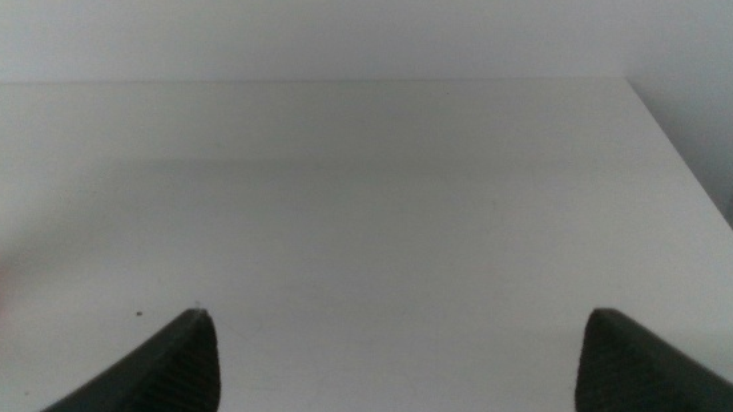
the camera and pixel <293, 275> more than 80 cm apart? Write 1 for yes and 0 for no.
0

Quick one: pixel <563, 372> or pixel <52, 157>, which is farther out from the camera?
Pixel <52, 157> is the more distant one.

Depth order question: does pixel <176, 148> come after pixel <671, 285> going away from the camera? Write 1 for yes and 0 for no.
1

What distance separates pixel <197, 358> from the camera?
I'd estimate 10.4 cm.

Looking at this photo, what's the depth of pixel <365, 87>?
About 59.8 cm from the camera.

